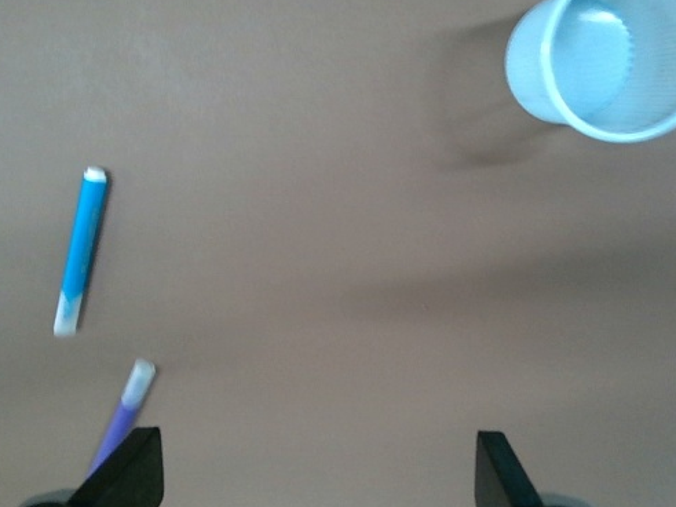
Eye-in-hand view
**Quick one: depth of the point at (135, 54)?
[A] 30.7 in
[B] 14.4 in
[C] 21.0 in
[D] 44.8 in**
B

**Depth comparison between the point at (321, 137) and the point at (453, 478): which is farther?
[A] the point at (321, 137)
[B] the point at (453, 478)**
B

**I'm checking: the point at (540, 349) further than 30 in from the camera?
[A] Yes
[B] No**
B

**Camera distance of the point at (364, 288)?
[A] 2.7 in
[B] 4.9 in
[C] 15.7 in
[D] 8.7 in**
C

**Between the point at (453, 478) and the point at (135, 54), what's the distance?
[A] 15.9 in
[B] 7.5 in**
A

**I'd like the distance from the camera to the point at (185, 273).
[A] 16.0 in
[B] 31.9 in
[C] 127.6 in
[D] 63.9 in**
A

